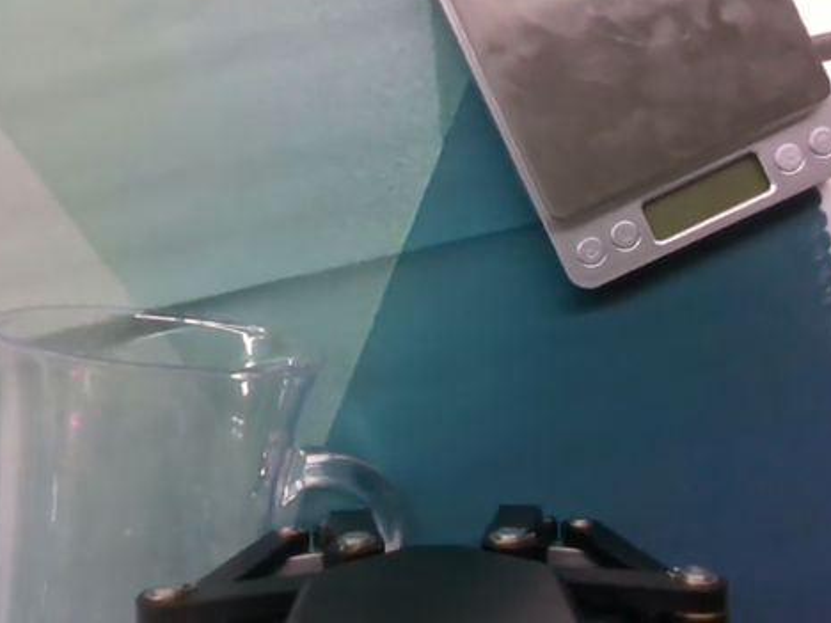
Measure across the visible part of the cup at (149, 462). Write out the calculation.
True span ~ 11.5 cm
Edge pixels: (1, 467), (345, 457)
Span in the image = sqrt((345 - 1)**2 + (467 - 457)**2) = 344 px
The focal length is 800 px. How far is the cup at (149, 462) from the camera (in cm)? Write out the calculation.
Distance = focal length * true span / span in the image = 800 * 11.5 / 344 = 26.7 cm
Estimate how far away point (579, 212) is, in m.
0.262
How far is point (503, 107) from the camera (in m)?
0.261
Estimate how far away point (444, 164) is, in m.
0.274
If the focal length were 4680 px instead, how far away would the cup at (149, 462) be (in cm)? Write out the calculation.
Distance = focal length * true span / span in the image = 4680 * 11.5 / 344 = 156.5 cm
